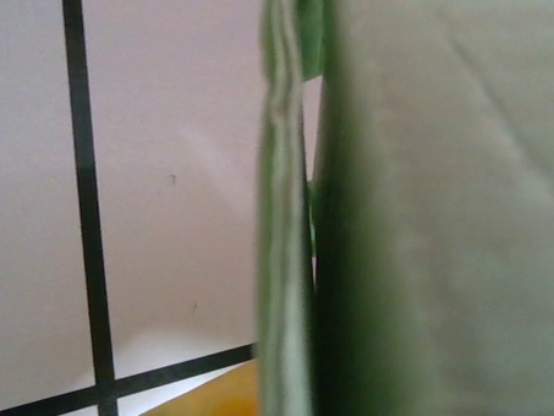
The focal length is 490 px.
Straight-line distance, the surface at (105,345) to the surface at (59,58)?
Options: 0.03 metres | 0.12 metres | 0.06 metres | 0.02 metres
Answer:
0.06 metres
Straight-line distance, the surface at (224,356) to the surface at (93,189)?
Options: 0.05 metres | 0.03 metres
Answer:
0.05 metres
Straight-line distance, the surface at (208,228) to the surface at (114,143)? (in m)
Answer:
0.03 metres
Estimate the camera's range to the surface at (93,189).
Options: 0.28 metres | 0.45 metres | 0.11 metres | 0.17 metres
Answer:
0.11 metres
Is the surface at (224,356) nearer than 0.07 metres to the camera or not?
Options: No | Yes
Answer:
No
